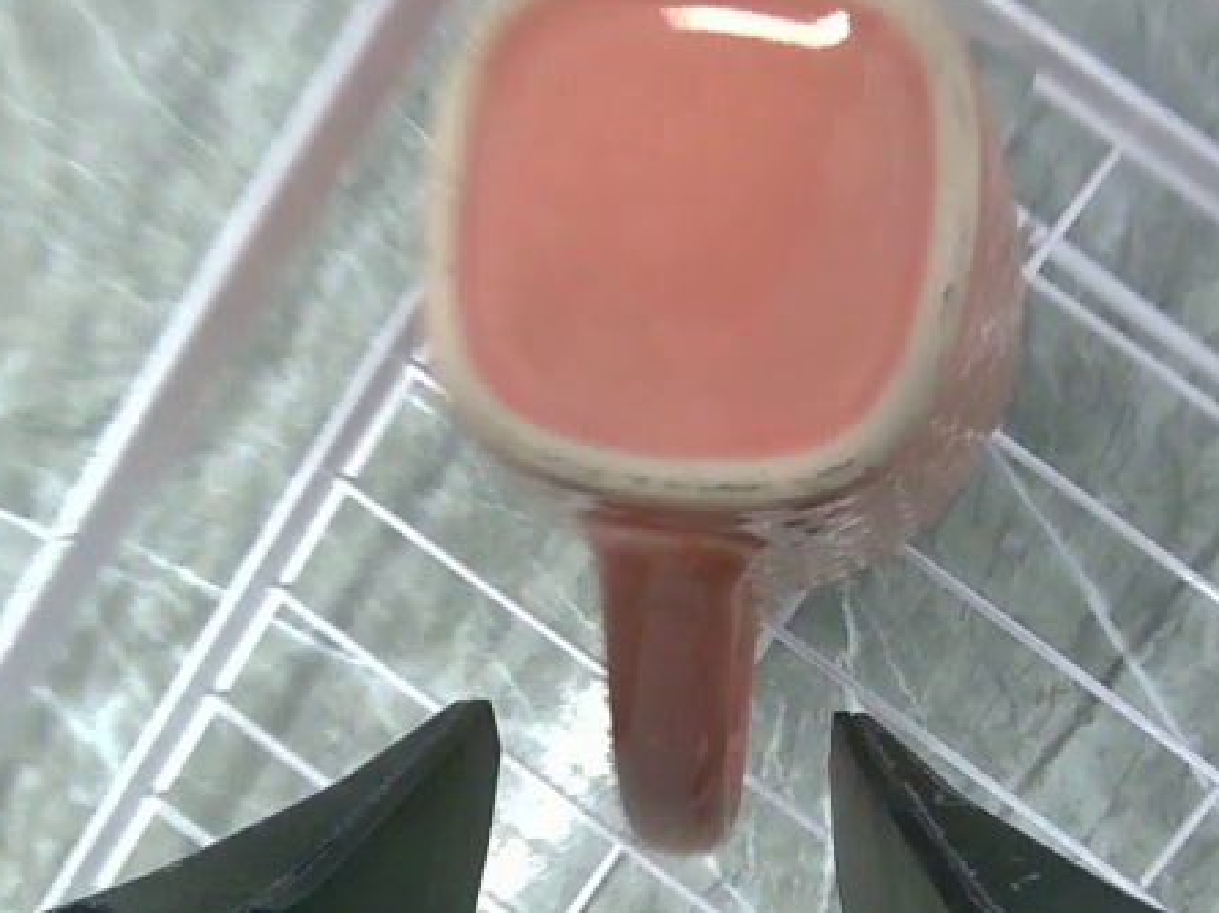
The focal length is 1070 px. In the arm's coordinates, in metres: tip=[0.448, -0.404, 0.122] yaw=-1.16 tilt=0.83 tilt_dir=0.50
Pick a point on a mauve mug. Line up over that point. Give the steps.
Mauve mug: at (722, 250)
Where the gripper would land: (661, 732)
Gap right in the image ≈ 0.014 m
Gap up in the image ≈ 0.052 m
Image right, in the arm's axes = (cos(yaw), sin(yaw)) = (cos(-1.16), sin(-1.16)) = (0.399, -0.917)
Image up, in the arm's axes = (-sin(yaw), cos(yaw)) = (0.917, 0.399)
Move = gap right × image right + gap up × image up = 0.014 × (0.399, -0.917) + 0.052 × (0.917, 0.399) = (0.053, 0.008) m
New position = tip + move = (0.448, -0.404) + (0.053, 0.008) = (0.501, -0.396) m
Distance to move = √(0.053² + 0.008²) = 0.054 m
Lined up before moving (within 0.02 m)? 0.054 ≥ 0.02, so no
